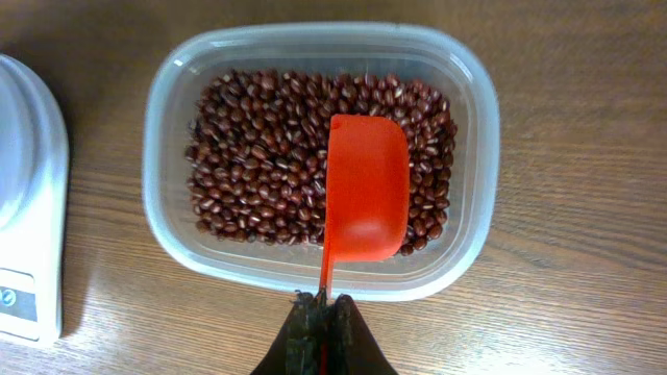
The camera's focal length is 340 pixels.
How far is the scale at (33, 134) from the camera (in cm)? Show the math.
Physical size ~ 20.6 cm
Edges: (34, 74), (34, 344)
Size in pixels = 344 - 74 = 270 px
Distance = focal length * physical size / size in pixels = 340 * 20.6 / 270 = 25.9 cm
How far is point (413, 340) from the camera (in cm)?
21.2
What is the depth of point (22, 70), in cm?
25.0
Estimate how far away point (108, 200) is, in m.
0.260
